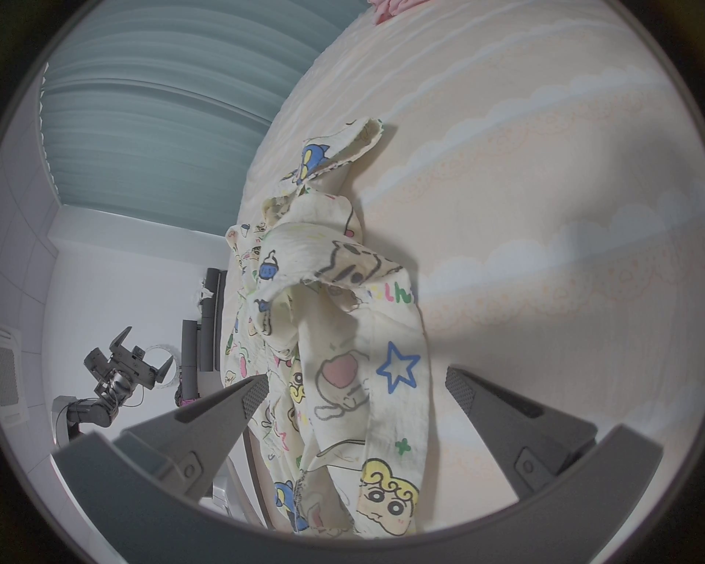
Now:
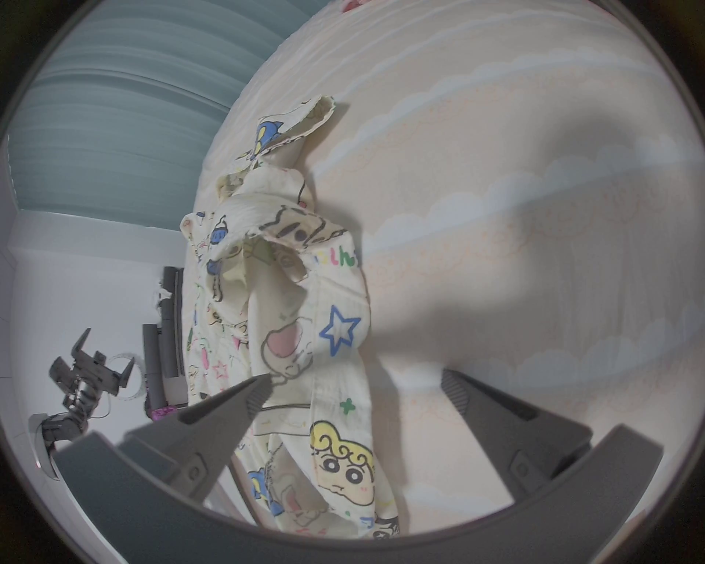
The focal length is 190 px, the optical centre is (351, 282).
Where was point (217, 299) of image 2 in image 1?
[266, 333]
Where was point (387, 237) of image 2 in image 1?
[443, 280]
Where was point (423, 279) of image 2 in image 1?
[479, 329]
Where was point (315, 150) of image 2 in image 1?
[363, 175]
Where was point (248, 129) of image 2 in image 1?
[291, 145]
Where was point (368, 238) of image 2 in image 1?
[424, 279]
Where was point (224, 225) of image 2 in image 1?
[273, 261]
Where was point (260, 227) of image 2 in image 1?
[315, 273]
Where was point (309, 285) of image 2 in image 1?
[361, 316]
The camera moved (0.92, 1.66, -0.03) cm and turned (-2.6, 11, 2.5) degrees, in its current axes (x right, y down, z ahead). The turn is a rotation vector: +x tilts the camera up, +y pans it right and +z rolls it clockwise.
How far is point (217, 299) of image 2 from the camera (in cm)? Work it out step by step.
Same point in image 1: (266, 333)
Lens distortion: too large to triangulate
Estimated depth ≈ 9.4 cm
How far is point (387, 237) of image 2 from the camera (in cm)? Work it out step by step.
Same point in image 1: (443, 280)
Lens distortion: small
Without the rotation = (443, 280) rotated by (2.6, -11, -2.5) degrees = (401, 269)
Parallax in y = 269 − 237 = 32 px
Pixels from centre = 269 − 282 = -13 px
Depth = (focal length × move down − pixels from centre × move ahead) / parallax = (190 × 1.66 − (-13) × (-0.03)) / 32 = (315.4 − 0.39) / 32 = 315.01 / 32 = 9.8 cm
